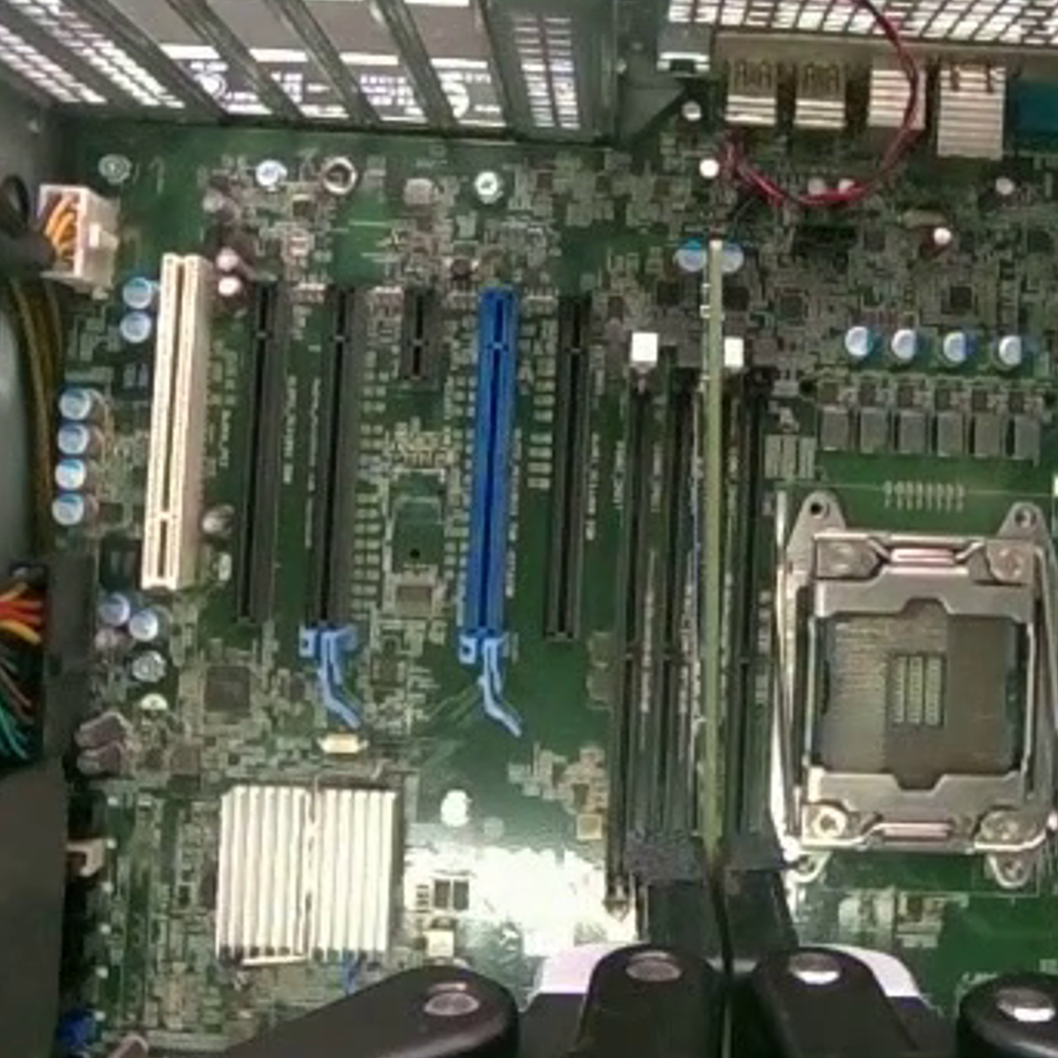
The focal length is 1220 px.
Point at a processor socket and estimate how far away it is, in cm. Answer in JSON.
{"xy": [920, 741], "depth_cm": 32.3}
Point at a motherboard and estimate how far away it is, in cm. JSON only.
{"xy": [550, 504], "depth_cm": 32.4}
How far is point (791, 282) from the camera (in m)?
0.33
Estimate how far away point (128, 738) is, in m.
0.32
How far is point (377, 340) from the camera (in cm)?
32.6
